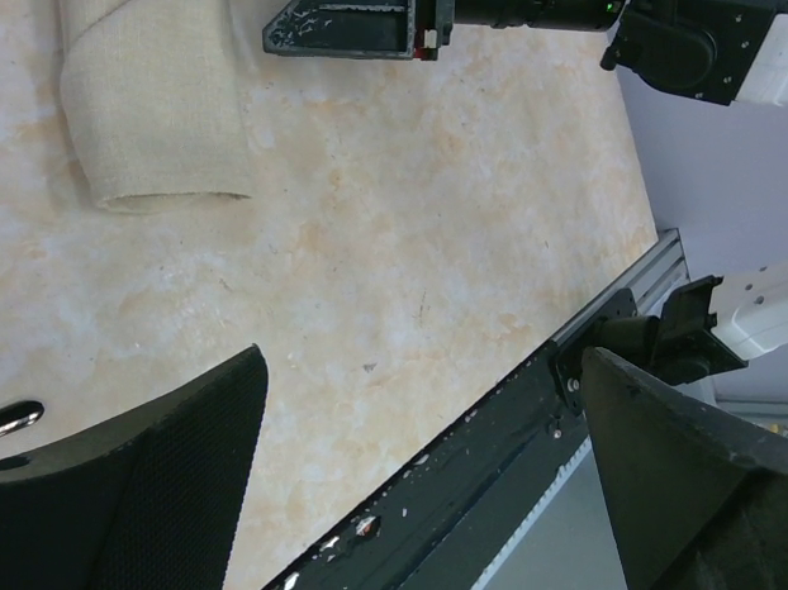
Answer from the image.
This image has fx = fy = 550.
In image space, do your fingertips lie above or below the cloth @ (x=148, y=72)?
Below
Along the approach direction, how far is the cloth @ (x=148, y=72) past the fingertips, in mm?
172 mm
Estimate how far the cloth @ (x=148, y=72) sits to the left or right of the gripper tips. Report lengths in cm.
Left 13.6 cm
